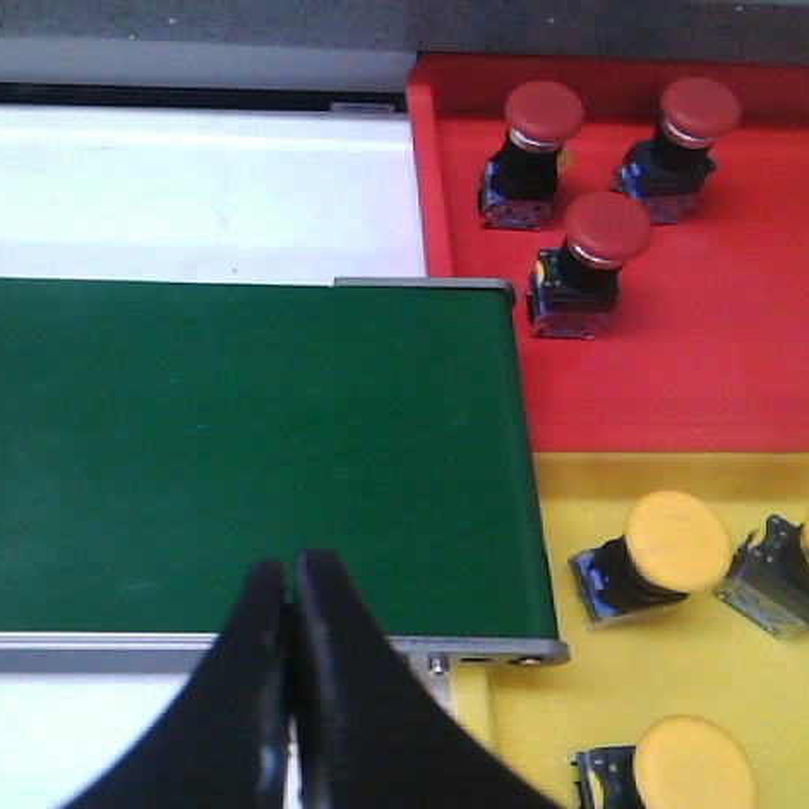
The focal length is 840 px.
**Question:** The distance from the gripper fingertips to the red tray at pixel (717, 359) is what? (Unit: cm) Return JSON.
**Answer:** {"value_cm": 38}

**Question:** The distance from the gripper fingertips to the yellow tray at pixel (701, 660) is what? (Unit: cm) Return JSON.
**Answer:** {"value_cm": 31}

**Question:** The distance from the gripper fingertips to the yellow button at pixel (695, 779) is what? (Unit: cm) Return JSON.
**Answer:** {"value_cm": 22}

